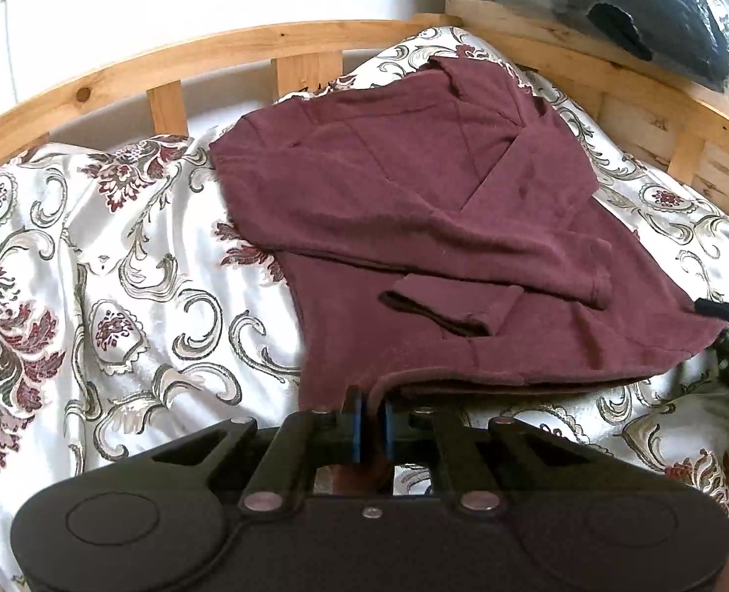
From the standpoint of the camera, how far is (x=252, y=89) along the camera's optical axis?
46.2 cm

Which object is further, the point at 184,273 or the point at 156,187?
the point at 156,187

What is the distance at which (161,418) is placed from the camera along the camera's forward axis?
203 millimetres

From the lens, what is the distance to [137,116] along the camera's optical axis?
0.37m

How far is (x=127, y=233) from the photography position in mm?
305

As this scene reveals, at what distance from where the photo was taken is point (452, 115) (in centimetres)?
40.2

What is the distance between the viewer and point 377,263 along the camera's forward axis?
29.6cm

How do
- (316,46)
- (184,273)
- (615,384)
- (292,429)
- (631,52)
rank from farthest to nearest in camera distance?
1. (316,46)
2. (631,52)
3. (184,273)
4. (615,384)
5. (292,429)

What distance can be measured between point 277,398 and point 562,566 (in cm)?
20.8

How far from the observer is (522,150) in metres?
0.37

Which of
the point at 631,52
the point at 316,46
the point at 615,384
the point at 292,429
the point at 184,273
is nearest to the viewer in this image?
the point at 292,429

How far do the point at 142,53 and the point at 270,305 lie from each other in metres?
0.37

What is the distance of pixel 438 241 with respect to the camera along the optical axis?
0.968 feet

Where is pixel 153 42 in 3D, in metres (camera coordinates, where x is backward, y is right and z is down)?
(-0.356, -0.292, -0.352)

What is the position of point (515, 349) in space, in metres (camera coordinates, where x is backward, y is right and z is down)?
(-0.241, 0.105, 0.037)

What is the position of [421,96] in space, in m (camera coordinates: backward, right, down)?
(-0.410, 0.069, -0.251)

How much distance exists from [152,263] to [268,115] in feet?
0.79

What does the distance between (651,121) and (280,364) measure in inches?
24.29

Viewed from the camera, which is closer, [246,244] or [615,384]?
[615,384]

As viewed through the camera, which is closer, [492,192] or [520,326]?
[520,326]

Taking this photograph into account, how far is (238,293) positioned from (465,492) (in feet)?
0.79

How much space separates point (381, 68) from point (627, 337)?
18.00 inches

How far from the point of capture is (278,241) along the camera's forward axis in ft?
0.97
